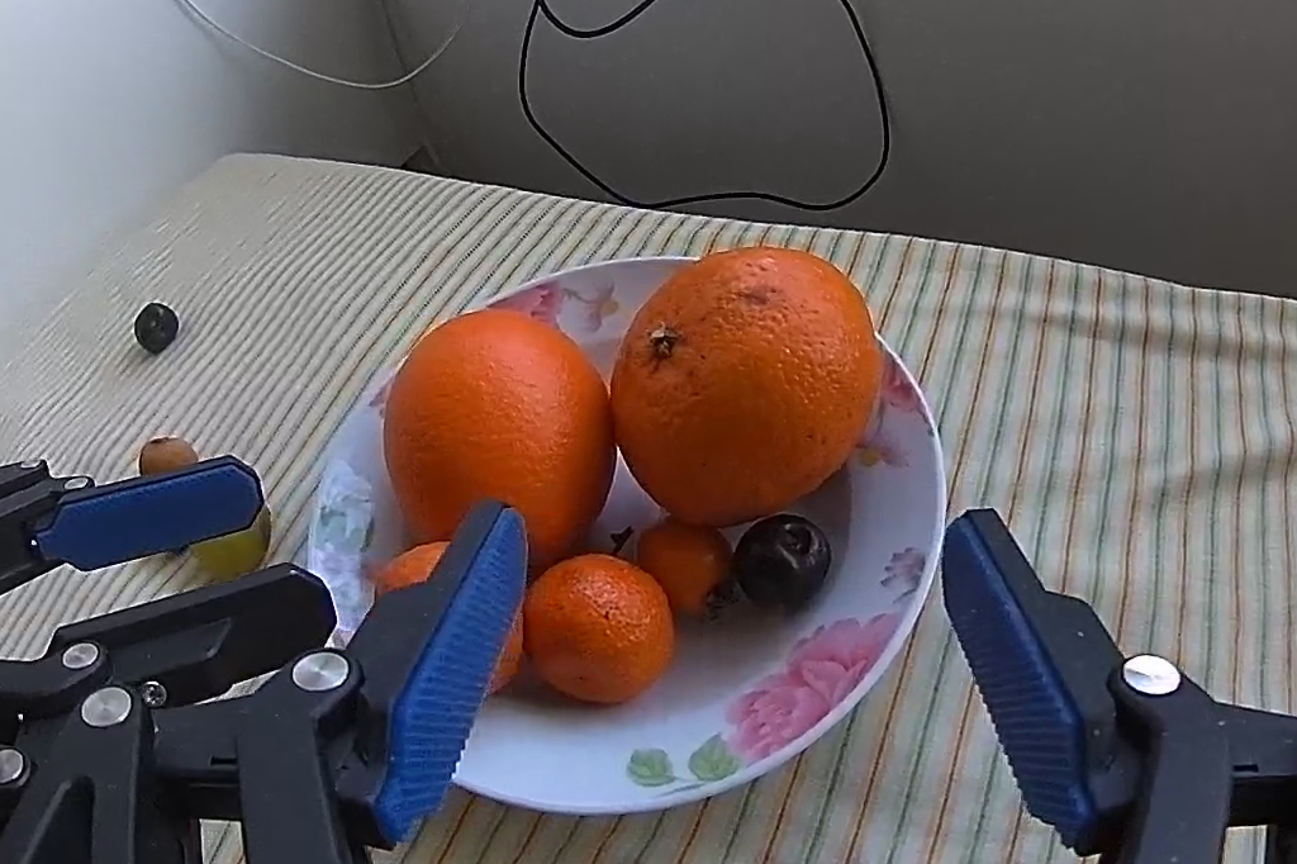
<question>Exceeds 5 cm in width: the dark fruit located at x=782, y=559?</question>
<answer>nope</answer>
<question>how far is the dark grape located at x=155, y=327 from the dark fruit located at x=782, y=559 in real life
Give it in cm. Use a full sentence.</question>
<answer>The Euclidean distance from the dark fruit located at x=782, y=559 to the dark grape located at x=155, y=327 measures 33.0 cm.</answer>
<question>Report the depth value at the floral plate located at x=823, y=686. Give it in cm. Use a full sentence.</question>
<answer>The floral plate located at x=823, y=686 is at a depth of 15.7 cm.</answer>
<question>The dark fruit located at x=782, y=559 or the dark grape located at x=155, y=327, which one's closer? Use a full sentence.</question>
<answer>In the depth comparison of the dark grape located at x=155, y=327 and the dark fruit located at x=782, y=559, the closer one is the dark fruit.</answer>
